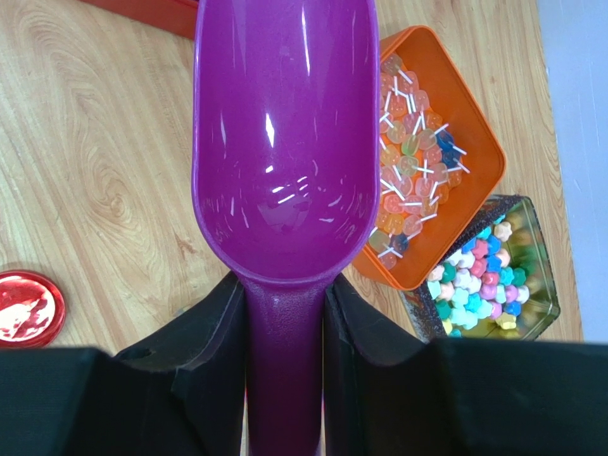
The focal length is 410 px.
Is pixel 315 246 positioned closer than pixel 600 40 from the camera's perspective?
Yes

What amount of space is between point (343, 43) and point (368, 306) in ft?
0.232

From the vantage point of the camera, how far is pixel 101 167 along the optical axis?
309 mm

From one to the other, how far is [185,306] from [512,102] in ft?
1.483

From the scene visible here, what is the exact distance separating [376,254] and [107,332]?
264mm

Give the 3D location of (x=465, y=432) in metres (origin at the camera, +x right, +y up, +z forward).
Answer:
(0.012, -0.016, 0.032)

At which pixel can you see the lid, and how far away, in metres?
(13, 308), 0.285 metres

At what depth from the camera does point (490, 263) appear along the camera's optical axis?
1.642 ft

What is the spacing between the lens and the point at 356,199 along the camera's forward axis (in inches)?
4.65

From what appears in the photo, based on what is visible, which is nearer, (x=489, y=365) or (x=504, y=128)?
(x=489, y=365)

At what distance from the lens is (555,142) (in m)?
0.559

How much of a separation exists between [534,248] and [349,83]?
19.13 inches

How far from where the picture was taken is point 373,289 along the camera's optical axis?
447 millimetres

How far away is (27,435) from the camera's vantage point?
2.9 centimetres

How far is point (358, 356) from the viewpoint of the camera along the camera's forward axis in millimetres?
69

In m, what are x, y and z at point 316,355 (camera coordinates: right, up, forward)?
(0.003, -0.036, 0.116)

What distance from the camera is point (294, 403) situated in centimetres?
11.6

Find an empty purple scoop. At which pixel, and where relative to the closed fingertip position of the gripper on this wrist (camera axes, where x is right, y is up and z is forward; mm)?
[288, 143], offset (4, 41, -34)

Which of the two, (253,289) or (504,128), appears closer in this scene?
(253,289)
